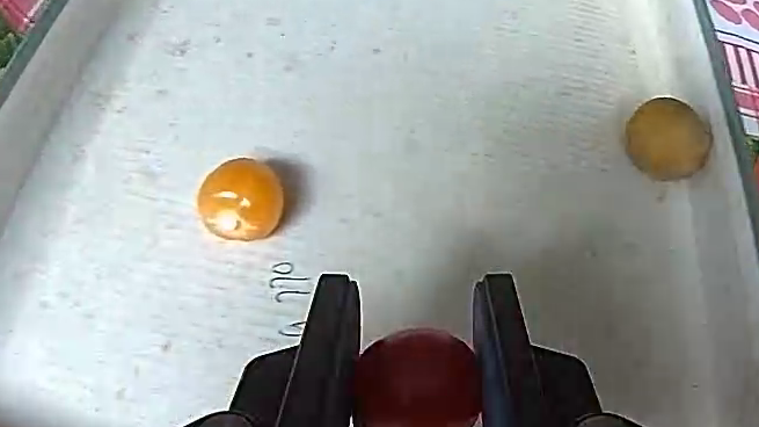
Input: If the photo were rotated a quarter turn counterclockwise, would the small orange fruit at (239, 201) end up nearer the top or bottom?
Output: bottom
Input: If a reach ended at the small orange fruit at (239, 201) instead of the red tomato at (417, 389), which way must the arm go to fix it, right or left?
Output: right
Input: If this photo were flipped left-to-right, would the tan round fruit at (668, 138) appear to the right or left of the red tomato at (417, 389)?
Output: left
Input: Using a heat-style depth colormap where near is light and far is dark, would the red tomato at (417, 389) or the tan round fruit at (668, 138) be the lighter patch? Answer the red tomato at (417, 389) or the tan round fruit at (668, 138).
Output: the red tomato
